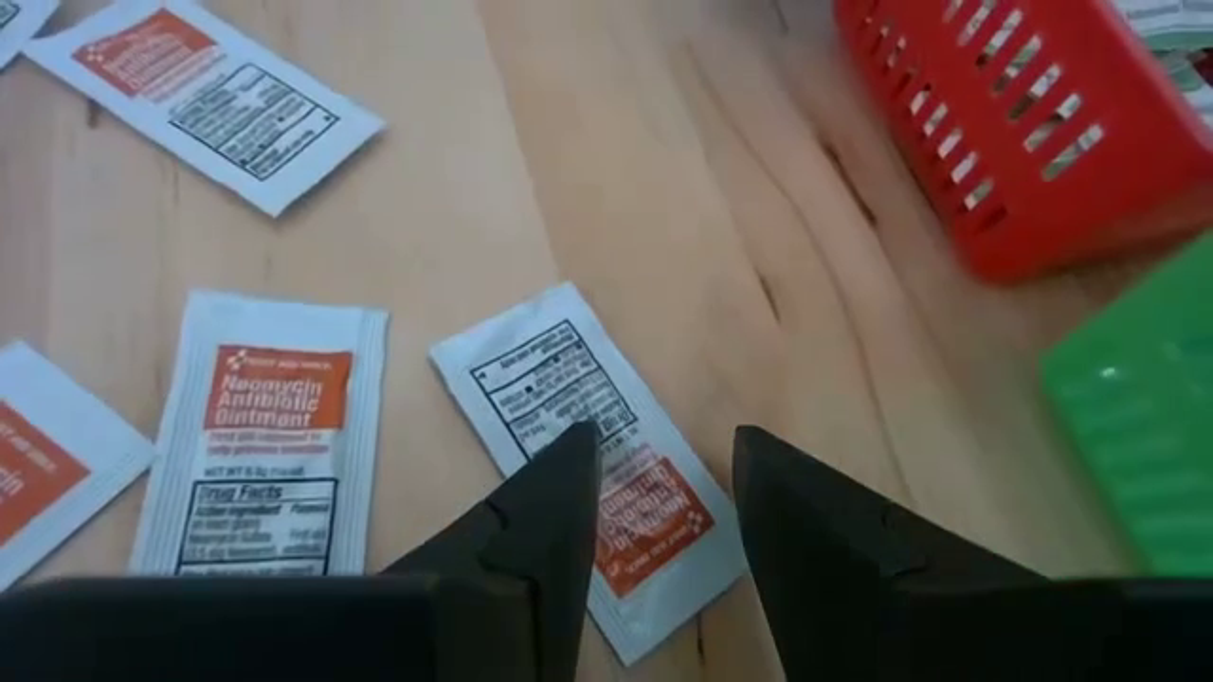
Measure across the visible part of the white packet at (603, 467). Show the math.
Real size ≈ 6.3 cm
Endpoints: (505, 313), (695, 612)
Size in pixels = √((695 − 505)² + (612 − 313)²) = 354 px
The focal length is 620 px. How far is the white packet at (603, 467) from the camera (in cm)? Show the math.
Depth = focal length × real size ÷ size in pixels = 620 × 6.3 ÷ 354 = 11.0 cm
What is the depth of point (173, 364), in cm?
10.3
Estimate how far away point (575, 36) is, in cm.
15.1
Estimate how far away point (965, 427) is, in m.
0.13
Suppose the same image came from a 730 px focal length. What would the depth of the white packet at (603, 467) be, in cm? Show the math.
Depth = focal length × real size ÷ size in pixels = 730 × 6.3 ÷ 354 = 13.0 cm
